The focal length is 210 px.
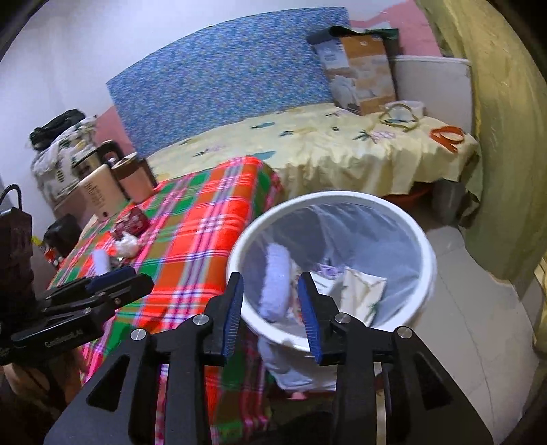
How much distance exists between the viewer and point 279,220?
32.2 cm

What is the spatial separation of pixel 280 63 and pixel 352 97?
576mm

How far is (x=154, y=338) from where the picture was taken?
68 mm

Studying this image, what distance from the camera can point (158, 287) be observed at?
0.834 feet

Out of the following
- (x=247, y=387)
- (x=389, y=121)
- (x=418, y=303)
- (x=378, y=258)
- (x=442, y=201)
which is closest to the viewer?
(x=418, y=303)

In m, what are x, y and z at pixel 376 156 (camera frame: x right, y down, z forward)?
(0.348, -0.226, 0.578)

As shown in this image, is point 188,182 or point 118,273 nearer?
point 118,273

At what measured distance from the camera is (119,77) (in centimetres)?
103.3

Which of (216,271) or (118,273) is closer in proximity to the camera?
(118,273)

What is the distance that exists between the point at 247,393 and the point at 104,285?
0.210 meters

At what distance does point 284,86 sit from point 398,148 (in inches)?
41.58

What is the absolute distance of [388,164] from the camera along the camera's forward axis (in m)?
0.584

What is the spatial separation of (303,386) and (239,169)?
46.0 cm

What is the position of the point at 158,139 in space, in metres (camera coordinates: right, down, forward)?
(-0.869, -0.711, 1.422)

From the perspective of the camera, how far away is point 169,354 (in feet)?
0.204

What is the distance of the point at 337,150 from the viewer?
626 mm

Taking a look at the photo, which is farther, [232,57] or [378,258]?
[232,57]

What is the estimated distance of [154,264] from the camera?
0.295m

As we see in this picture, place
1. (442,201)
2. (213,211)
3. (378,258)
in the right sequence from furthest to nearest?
(442,201) → (213,211) → (378,258)

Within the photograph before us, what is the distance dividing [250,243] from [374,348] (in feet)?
0.768

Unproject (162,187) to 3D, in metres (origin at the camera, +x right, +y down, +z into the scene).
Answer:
(-0.308, -0.120, 0.562)

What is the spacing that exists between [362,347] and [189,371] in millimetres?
58

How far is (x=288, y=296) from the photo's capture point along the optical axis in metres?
0.236
